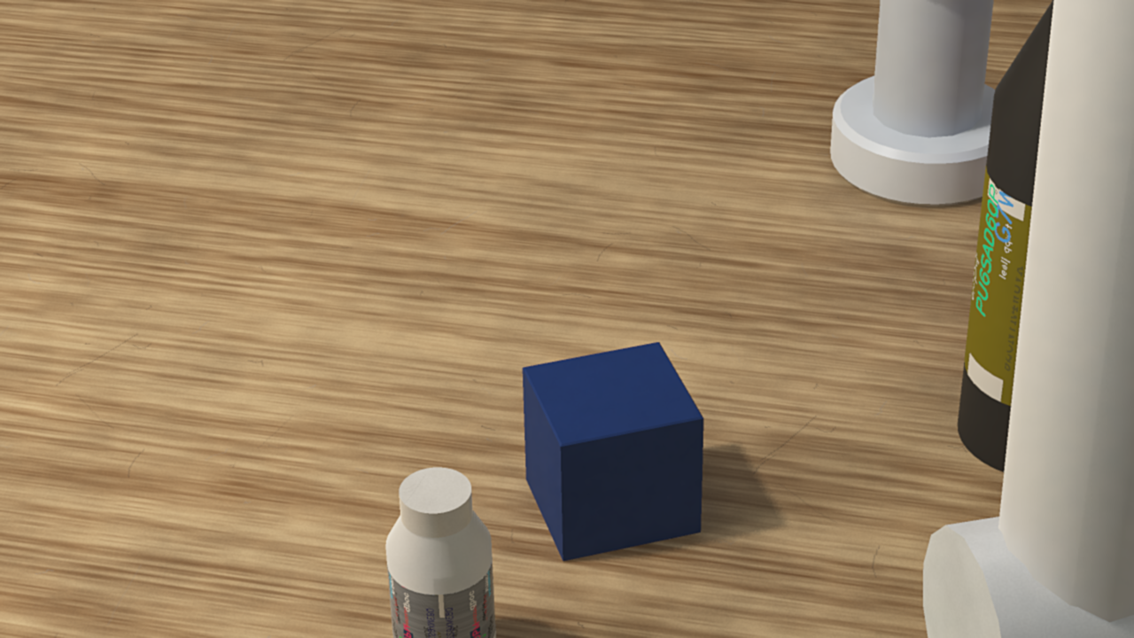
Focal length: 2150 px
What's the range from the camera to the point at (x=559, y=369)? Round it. around 100 centimeters
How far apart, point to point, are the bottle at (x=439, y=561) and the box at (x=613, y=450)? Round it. around 11 centimeters
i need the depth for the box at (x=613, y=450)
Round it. around 96 centimeters
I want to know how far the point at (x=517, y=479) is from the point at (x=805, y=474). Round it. around 14 centimeters
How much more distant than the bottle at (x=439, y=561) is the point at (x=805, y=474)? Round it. around 15 centimeters
